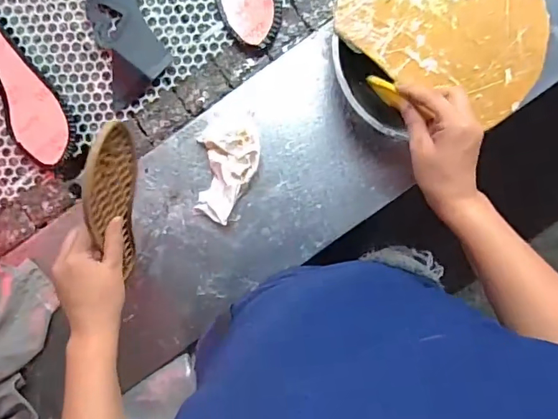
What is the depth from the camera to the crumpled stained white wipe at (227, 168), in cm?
58.7
